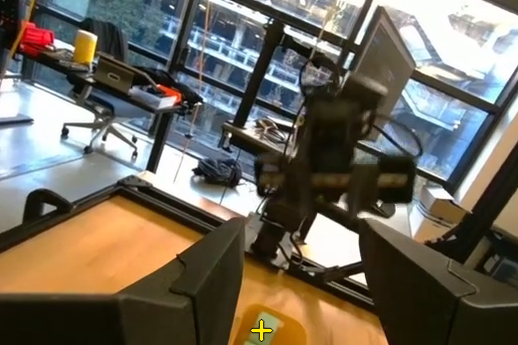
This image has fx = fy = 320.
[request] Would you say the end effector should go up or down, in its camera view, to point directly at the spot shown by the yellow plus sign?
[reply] down
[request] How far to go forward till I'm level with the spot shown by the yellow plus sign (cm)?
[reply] 26.5 centimetres
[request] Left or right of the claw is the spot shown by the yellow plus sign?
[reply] left
